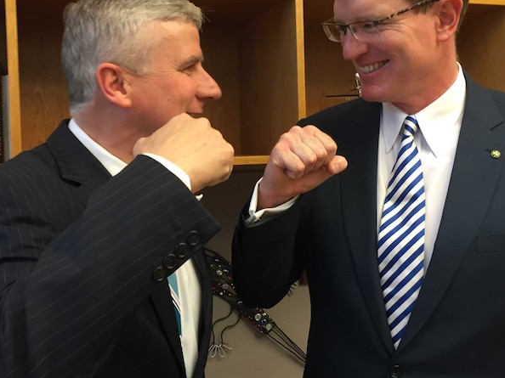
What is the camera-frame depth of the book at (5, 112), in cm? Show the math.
Edges: (4, 75), (7, 159)
True size across the view ~ 22.6 cm
Size in pixels = sqrt((7 - 4)**2 + (159 - 75)**2) = 84 px
Focal length ~ 540 px
Distance from the camera = focal length * true size / size in pixels = 540 * 22.6 / 84 = 145.3 cm
